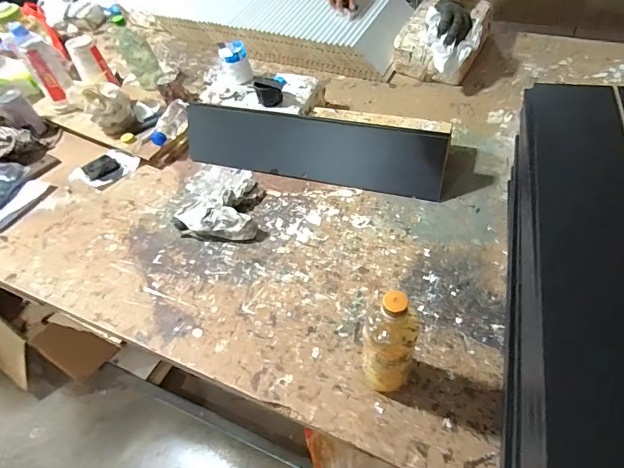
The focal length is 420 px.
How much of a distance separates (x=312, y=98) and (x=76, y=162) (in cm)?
68.1

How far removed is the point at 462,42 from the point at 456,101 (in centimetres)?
14.9

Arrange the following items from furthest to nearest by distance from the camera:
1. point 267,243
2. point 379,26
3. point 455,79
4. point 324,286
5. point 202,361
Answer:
point 379,26, point 455,79, point 267,243, point 324,286, point 202,361

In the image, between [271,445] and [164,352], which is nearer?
[164,352]

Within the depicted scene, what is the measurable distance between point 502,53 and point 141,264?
115.9 cm

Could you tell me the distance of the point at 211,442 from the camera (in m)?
1.497

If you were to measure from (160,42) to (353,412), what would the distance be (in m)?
1.578

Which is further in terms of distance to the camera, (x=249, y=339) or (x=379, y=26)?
(x=379, y=26)

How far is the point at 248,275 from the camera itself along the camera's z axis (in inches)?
32.14

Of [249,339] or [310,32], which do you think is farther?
[310,32]

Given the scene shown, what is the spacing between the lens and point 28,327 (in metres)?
1.713

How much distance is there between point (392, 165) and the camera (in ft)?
3.076

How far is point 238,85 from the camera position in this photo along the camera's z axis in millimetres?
1113

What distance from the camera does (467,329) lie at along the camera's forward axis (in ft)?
2.213

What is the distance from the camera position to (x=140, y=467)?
4.872 feet

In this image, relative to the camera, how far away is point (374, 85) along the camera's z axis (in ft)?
3.997

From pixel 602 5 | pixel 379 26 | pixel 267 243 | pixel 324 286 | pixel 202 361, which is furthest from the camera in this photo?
pixel 602 5

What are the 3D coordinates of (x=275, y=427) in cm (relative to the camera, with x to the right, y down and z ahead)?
(-12.6, 68.1, 147.7)

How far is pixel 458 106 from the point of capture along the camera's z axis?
110.0cm

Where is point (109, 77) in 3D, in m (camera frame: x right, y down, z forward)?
(-0.545, -0.425, 1.183)

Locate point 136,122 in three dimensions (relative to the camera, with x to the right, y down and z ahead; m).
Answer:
(-0.486, -0.312, 1.213)

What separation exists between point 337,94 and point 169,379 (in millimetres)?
1210

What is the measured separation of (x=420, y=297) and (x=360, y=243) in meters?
0.174
